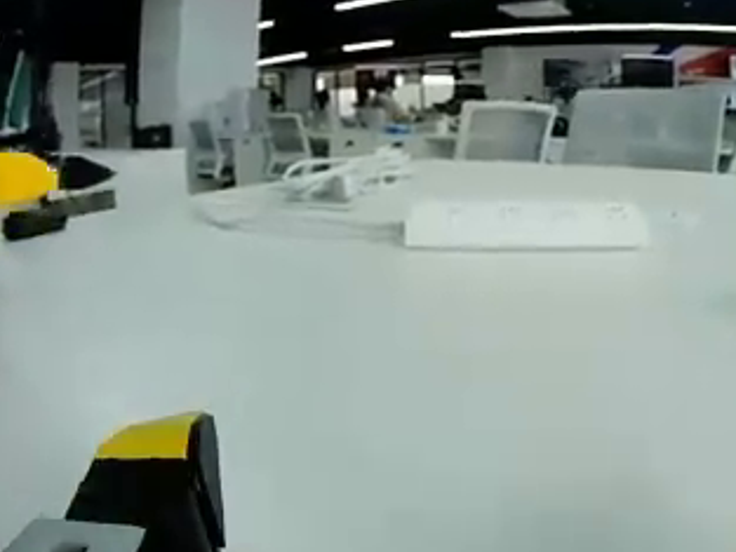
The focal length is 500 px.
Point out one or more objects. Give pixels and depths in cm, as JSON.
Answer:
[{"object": "power strip", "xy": [525, 224], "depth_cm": 38.0}]

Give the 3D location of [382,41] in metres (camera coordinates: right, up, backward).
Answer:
(0.059, 2.344, -4.632)

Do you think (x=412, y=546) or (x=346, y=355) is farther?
(x=346, y=355)

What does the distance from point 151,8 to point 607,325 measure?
5.67 meters

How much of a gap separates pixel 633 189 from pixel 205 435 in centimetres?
74.0

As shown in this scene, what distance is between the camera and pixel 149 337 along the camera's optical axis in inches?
10.14

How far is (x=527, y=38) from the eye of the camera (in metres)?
4.41

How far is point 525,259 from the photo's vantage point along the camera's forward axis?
0.36m

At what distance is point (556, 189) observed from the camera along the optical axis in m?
0.70

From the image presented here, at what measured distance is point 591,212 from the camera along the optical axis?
1.244 ft

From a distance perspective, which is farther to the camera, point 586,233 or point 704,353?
point 586,233

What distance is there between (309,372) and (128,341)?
4.41 inches

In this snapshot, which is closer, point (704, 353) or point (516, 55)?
point (704, 353)

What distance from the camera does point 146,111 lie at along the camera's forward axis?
4741 mm

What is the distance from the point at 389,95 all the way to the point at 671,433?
4962 millimetres

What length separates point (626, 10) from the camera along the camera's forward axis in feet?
12.68

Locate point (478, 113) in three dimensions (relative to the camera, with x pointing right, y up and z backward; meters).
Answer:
(0.432, 0.652, -1.886)

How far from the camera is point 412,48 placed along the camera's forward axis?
4.55 m
